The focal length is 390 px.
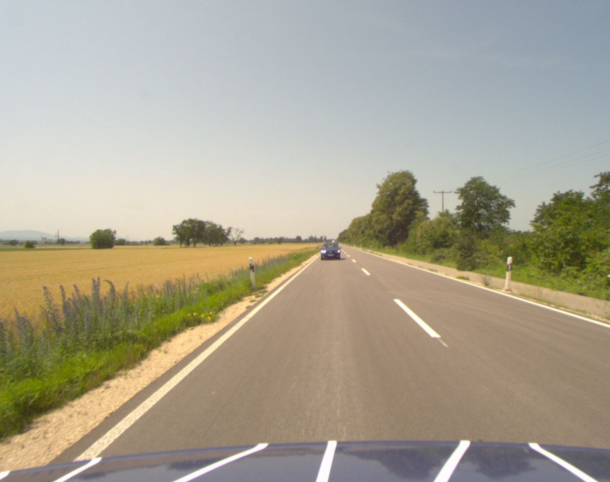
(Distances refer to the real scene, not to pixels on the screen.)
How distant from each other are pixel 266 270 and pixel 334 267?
17.5ft

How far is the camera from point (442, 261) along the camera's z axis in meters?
30.5

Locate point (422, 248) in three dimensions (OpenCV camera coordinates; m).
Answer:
(12.77, 0.82, 41.34)

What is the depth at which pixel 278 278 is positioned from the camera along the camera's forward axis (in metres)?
18.8

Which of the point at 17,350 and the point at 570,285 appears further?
the point at 570,285

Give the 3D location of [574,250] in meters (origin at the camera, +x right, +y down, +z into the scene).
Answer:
(11.58, 0.40, 16.01)

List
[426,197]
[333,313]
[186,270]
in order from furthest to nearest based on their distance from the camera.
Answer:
[426,197] > [186,270] > [333,313]

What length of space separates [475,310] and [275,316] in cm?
480

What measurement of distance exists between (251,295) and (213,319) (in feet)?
15.0

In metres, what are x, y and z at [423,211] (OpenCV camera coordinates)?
(22.36, -5.46, 71.89)

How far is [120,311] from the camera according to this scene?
7.37m

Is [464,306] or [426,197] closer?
[464,306]

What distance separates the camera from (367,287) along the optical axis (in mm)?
13889

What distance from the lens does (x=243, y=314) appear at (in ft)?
32.0

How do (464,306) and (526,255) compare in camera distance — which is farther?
(526,255)

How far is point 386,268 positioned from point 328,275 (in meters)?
5.68

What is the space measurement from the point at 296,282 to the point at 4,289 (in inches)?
607

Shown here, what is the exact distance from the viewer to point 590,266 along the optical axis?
15.6m

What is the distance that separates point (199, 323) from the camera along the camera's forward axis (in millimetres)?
8261

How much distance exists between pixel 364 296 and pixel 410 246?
123 ft

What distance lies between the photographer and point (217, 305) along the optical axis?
32.6 feet

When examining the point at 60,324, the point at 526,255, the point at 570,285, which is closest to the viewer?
the point at 60,324

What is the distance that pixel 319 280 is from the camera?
16609mm
